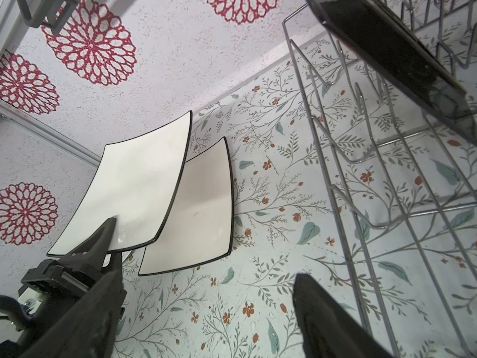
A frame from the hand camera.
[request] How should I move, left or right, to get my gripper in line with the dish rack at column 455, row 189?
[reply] right
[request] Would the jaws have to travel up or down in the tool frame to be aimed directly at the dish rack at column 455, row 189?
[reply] down
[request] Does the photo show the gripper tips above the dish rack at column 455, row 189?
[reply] no
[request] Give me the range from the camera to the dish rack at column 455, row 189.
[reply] 22.1 centimetres
